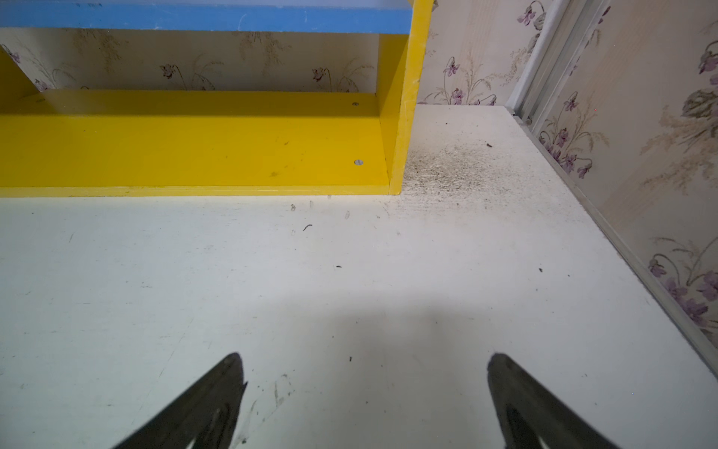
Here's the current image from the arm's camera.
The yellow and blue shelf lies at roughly eighteen centimetres from the camera.
